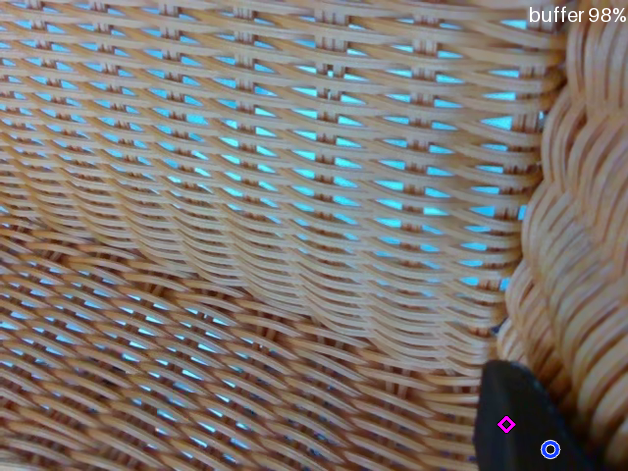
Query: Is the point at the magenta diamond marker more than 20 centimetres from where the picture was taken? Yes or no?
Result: no
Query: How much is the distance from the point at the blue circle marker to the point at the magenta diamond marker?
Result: 0.9 centimetres
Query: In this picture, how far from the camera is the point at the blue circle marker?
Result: 9.1 centimetres
